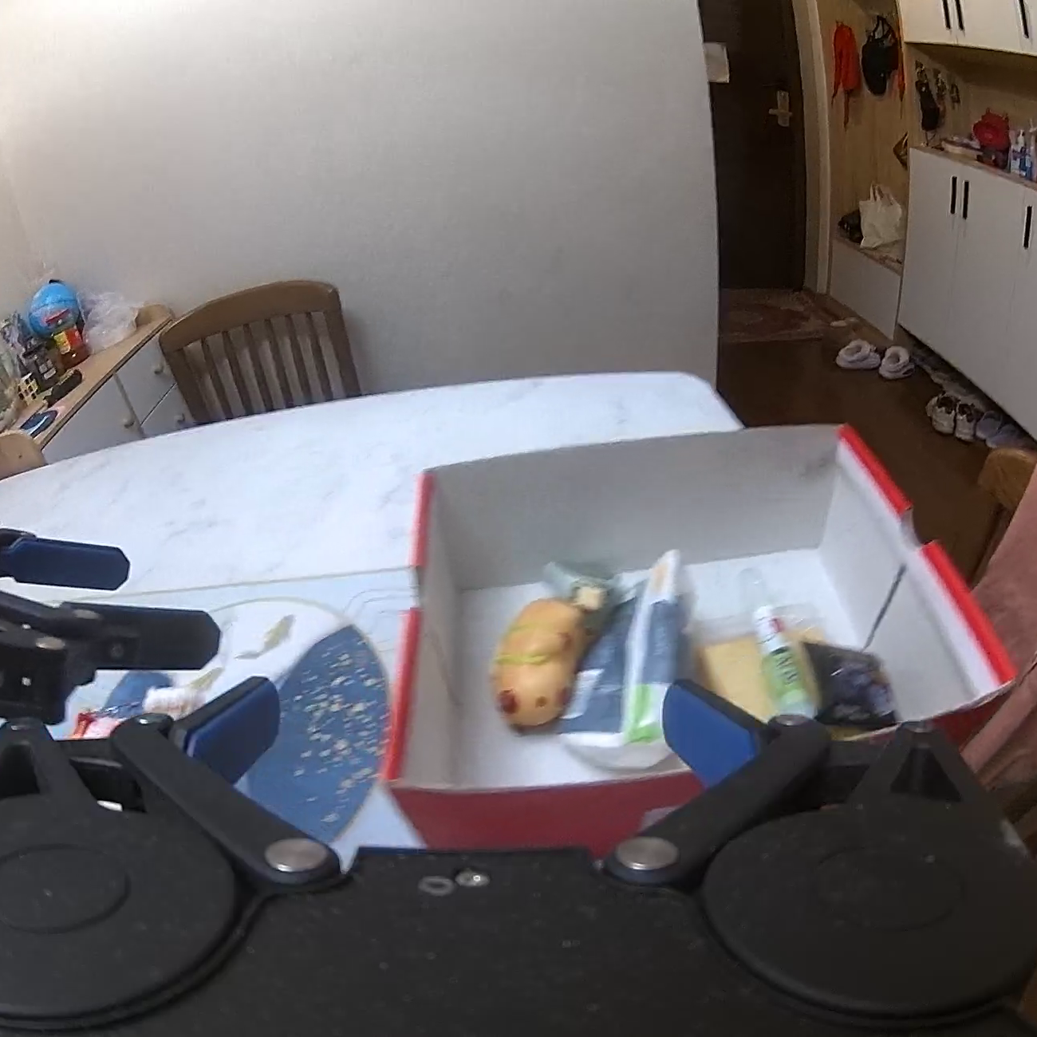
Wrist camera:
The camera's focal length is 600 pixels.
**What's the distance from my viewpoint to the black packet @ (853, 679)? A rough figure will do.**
About 25 centimeters.

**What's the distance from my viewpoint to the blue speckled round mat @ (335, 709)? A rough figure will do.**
About 37 centimeters.

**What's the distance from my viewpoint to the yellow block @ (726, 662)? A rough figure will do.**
About 32 centimeters.

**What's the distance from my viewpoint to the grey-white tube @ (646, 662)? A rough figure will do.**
About 29 centimeters.

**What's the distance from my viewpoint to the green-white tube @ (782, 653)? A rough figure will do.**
About 29 centimeters.

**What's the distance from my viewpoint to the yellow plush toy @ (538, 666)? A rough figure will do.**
About 32 centimeters.

